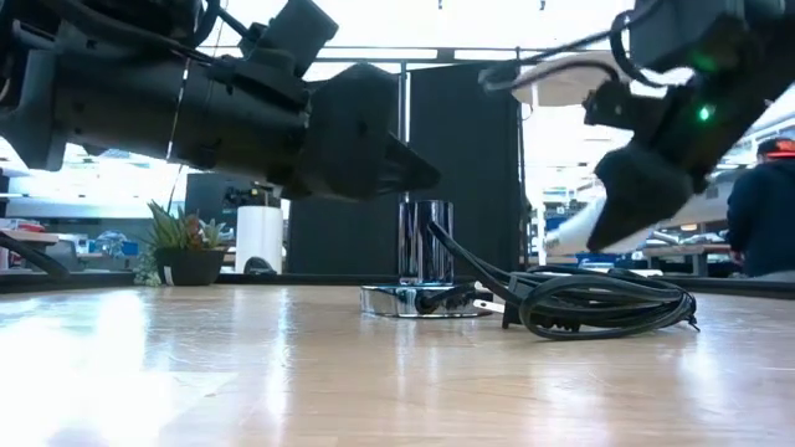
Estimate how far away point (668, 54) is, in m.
0.25
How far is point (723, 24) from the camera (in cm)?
23.2
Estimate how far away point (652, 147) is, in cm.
32.2
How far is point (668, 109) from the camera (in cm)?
31.5
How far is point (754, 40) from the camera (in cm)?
24.4
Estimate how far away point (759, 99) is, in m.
0.28
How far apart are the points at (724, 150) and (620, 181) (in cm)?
9.5
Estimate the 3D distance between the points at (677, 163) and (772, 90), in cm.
6.9
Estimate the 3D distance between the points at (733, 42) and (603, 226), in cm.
15.4
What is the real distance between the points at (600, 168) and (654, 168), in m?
0.03
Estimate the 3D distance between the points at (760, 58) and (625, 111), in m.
0.08
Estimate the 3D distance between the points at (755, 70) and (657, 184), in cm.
10.2
